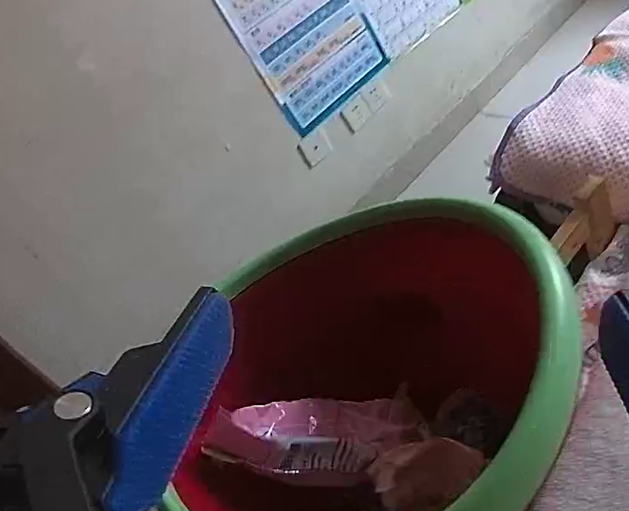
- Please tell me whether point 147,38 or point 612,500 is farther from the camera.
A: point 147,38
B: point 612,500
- A
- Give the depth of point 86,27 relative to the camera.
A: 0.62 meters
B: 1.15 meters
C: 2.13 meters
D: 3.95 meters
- B
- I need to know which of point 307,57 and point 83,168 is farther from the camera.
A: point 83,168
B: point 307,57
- B
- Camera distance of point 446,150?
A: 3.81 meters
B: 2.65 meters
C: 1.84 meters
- C
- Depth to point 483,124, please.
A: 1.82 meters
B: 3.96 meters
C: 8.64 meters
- A
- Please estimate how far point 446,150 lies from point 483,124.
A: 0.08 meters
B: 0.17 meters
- B
